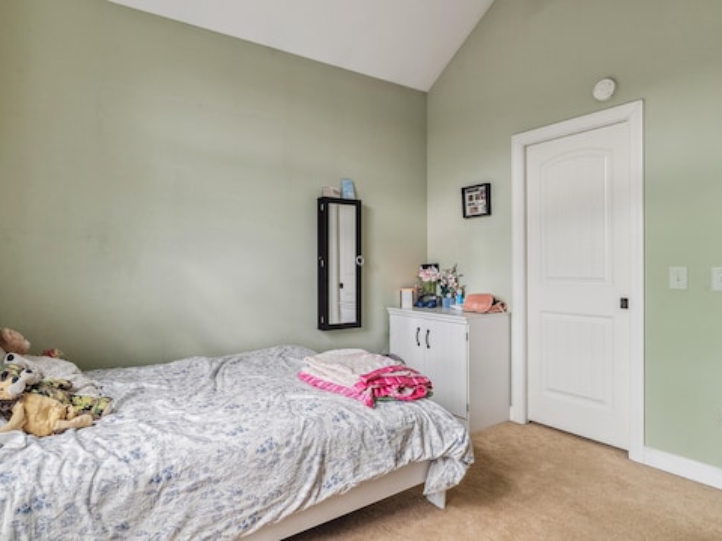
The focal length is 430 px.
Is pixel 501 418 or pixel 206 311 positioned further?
pixel 501 418

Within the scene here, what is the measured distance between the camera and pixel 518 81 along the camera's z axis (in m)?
3.34

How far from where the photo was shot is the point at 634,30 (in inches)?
108

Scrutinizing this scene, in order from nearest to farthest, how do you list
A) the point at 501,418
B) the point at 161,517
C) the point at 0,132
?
the point at 161,517 → the point at 0,132 → the point at 501,418

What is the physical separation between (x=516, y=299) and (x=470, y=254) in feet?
1.79

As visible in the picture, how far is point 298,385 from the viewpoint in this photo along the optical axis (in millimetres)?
2136

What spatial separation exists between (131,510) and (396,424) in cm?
104

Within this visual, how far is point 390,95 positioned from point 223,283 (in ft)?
7.21

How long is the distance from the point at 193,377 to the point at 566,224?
2642 millimetres

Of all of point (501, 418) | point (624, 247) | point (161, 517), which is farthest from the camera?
point (501, 418)

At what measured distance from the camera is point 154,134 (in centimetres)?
260

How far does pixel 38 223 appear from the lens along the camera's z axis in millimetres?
2277

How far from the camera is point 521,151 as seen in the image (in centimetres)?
332

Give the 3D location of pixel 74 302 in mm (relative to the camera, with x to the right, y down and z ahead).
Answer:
(-1667, 189, 2375)

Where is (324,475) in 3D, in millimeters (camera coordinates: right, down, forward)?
(-148, 802, 1673)

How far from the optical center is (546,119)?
3.18 metres

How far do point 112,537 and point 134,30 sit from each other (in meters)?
2.70

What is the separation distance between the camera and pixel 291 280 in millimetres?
3200

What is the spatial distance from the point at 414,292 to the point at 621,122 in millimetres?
1890

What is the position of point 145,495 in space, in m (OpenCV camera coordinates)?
(-0.69, 0.72, 1.32)

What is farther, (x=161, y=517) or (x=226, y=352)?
(x=226, y=352)

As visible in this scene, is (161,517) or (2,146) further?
(2,146)

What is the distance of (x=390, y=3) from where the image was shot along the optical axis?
126 inches
